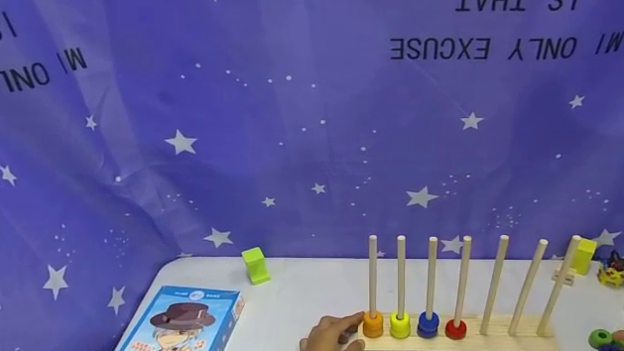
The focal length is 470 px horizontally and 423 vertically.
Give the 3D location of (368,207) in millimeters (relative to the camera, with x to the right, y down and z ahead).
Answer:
(87, 54, 705)

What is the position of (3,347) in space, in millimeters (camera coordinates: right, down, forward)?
(-327, 205, 515)

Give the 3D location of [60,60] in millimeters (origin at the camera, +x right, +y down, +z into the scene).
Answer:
(-281, -142, 581)

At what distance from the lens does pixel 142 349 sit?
24.82 inches

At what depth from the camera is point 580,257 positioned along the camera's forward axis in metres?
0.661

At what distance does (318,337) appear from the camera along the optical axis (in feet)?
1.949

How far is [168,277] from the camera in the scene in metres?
0.777

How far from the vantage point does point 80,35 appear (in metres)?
0.584

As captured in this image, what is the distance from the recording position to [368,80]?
22.96 inches

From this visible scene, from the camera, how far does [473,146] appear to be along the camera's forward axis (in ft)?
2.011

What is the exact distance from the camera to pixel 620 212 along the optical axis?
67.2 cm

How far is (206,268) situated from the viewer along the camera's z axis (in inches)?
31.40

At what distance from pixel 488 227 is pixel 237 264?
0.424 metres

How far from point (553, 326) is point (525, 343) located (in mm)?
59
